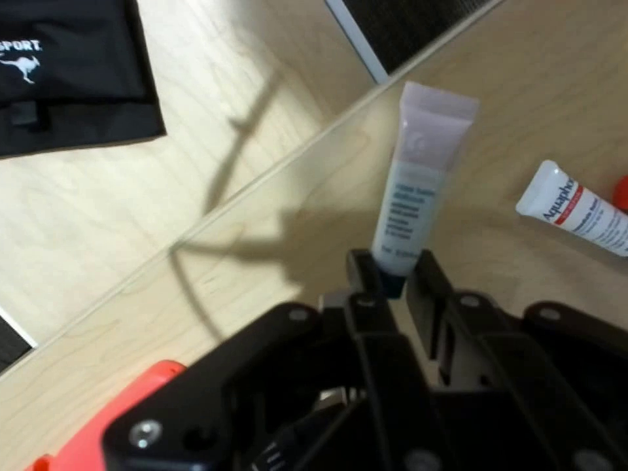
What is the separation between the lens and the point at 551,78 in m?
0.232

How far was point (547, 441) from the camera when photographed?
7.4 centimetres

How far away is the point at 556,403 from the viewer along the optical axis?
0.083 meters

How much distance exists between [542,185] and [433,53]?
84 mm

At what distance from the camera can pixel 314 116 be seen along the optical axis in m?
0.315

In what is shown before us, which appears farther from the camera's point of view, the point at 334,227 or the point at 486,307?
the point at 334,227

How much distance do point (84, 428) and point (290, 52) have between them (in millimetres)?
276

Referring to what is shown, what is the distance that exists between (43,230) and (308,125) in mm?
208

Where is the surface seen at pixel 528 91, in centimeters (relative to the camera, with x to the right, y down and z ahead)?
(10.4, -7.0, 23.4)

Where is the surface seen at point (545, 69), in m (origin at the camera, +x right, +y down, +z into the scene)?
(0.110, -0.079, 0.230)

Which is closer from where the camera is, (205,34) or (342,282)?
(342,282)

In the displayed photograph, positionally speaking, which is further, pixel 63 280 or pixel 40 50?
pixel 63 280

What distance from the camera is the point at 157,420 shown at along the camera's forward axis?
0.278 feet

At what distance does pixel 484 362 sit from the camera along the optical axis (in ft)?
0.341

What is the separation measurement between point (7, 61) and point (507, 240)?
31.1cm

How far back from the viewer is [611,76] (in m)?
0.231

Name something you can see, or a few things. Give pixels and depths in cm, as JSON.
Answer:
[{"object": "white Aquaphor tube", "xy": [596, 219], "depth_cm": 23.7}]

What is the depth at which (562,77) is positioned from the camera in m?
0.231
